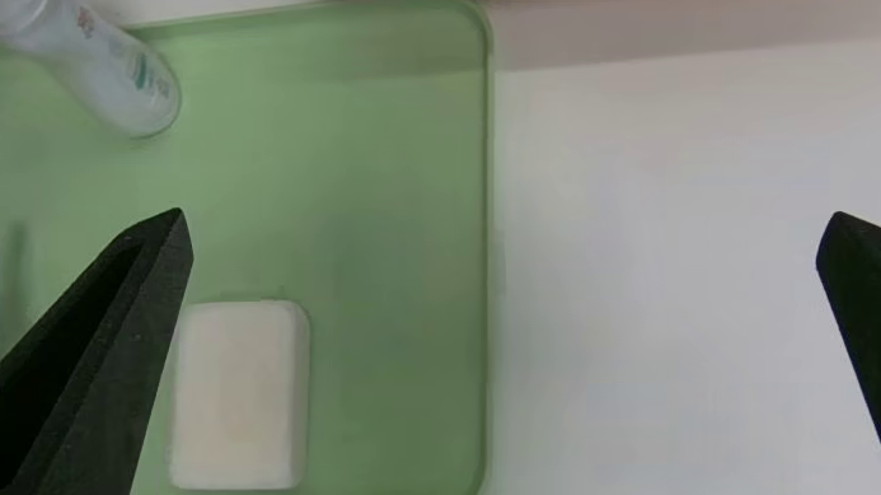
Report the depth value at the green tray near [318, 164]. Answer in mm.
425 millimeters

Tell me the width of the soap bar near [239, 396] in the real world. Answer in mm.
62 millimeters

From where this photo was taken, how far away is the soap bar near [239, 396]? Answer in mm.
373 millimeters

